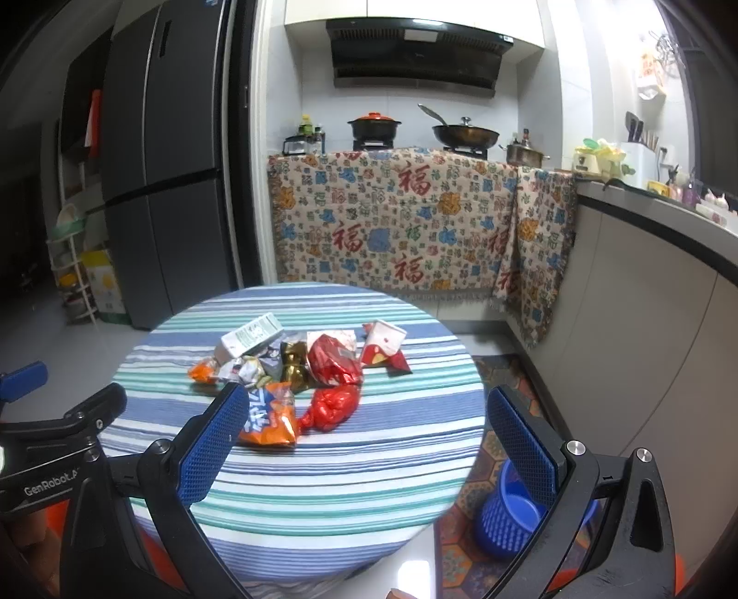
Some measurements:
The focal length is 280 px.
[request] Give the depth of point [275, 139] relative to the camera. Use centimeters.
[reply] 100.8 cm
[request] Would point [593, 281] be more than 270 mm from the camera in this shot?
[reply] yes
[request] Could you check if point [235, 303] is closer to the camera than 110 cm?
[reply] yes
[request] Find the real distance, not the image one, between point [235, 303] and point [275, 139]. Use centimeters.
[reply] 77.6 cm
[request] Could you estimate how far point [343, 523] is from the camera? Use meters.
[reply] 0.235 m
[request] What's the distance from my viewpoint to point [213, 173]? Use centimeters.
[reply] 95.8 cm
